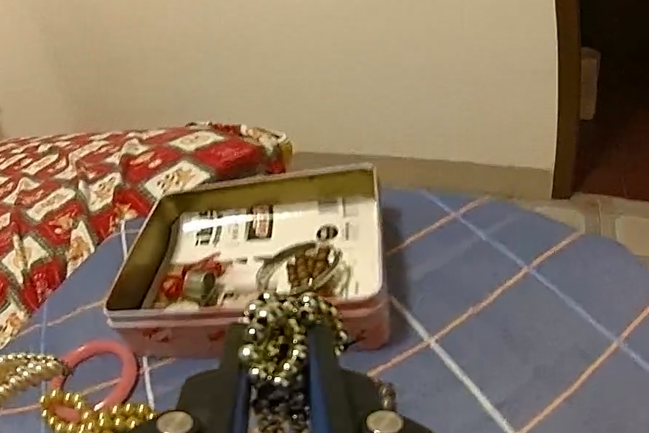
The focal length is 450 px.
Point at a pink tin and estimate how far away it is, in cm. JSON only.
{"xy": [152, 281], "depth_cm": 37.7}
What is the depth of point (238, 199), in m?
0.408
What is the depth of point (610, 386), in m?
0.188
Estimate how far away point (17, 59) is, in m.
2.055
